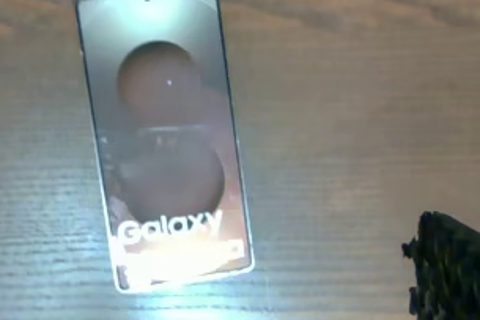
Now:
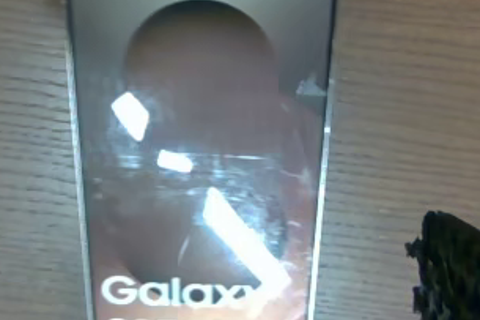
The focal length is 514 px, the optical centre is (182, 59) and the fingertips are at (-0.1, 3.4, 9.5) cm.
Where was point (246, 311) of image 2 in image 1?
[209, 231]
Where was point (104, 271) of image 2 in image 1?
[118, 220]
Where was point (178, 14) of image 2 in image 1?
[143, 50]
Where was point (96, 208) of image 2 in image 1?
[109, 176]
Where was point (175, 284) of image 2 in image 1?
[163, 220]
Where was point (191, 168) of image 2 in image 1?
[162, 142]
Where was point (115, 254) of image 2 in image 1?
[124, 206]
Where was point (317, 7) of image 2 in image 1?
[213, 37]
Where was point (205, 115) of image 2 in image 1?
[165, 107]
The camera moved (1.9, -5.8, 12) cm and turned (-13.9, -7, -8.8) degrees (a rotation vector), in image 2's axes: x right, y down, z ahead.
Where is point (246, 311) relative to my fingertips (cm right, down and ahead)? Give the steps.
Same point in image 1: (209, 231)
Lens distortion: small
With the camera's turn undone = (209, 231) rotated by (13.9, 7, 8.8) degrees = (253, 109)
Parallax in y = 109 − 311 = -202 px
Pixels from centre = 109 − 59 = 50 px
Depth = (focal length × move down − pixels from centre × move ahead) / parallax = (514 × (-5.8) − 50 × 12) / (-202) = (-2981.2 − 600) / (-202) = -3581.2 / (-202) = 17.7 cm
Right of the camera = (x − centre x) × depth / focal length = (246 − 182) × 17.7 / 514 = 2.2 cm
Down from the camera = (y − centre y) × depth / focal length = (311 − 59) × 17.7 / 514 = 8.7 cm
Offset = (right, down, depth) − fingertips = (2.2, 8.7, 17.7) − (-0.1, 3.4, 9.5) = (2.3, 5.3, 8.2) cm
Between the fingers? no
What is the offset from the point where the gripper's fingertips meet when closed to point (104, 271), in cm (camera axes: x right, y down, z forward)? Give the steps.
Same point in image 1: (118, 220)
Lens distortion: small
With the camera's turn undone = (118, 220) rotated by (13.9, 7, 8.8) degrees = (169, 84)
Parallax in y = 84 − 271 = -187 px
Pixels from centre = 84 − 59 = 25 px
Depth = (focal length × move down − pixels from centre × move ahead) / parallax = (514 × (-5.8) − 25 × 12) / (-187) = (-2981.2 − 300) / (-187) = -3281.2 / (-187) = 17.5 cm
Right of the camera = (x − centre x) × depth / focal length = (104 − 182) × 17.5 / 514 = -2.7 cm
Down from the camera = (y − centre y) × depth / focal length = (271 − 59) × 17.5 / 514 = 7.2 cm
Offset = (right, down, depth) − fingertips = (-2.7, 7.2, 17.5) − (-0.1, 3.4, 9.5) = (-2.6, 3.8, 8.0) cm
Between the fingers? no
